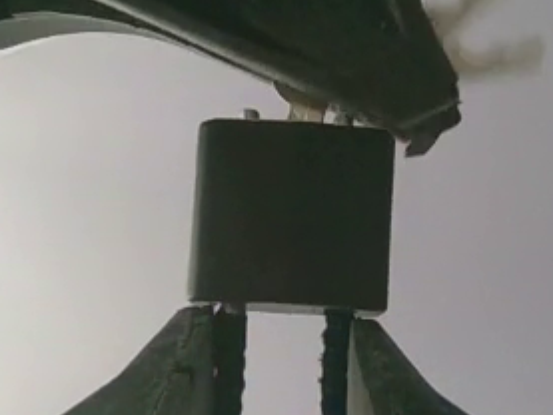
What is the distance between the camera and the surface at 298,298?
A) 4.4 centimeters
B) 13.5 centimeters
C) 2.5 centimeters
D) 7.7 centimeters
B)
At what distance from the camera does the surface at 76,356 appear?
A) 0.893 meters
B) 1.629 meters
A)
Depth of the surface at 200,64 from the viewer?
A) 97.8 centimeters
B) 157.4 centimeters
A)
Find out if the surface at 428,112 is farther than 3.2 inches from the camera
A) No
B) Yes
B)
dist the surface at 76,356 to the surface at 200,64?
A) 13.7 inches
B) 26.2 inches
A)
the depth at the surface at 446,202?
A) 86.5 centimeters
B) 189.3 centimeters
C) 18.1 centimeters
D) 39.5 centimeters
A)
